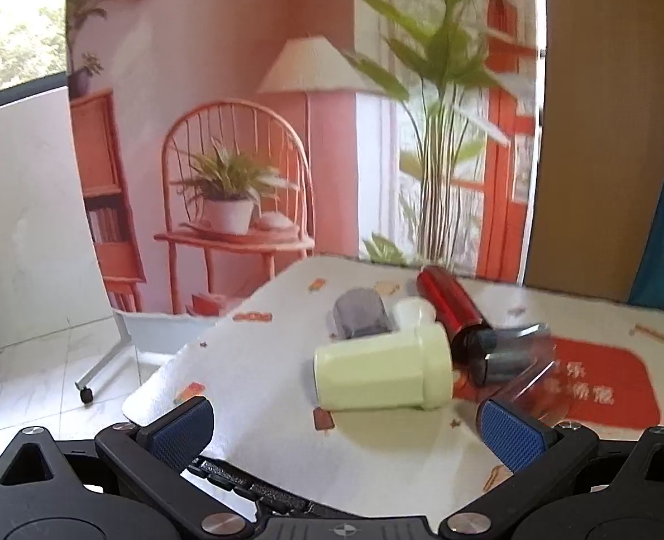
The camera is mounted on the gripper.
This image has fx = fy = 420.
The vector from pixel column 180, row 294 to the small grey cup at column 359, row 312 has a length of 817 millimetres.
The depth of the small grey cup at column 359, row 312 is 514 millimetres.
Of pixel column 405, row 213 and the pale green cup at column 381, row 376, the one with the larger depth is pixel column 405, row 213.
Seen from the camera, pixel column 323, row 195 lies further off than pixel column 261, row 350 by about 413 millimetres.
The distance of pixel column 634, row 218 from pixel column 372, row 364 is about 579 millimetres.
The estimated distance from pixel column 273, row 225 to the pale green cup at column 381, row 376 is 677 millimetres.
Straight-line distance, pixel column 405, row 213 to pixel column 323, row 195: 191 millimetres.
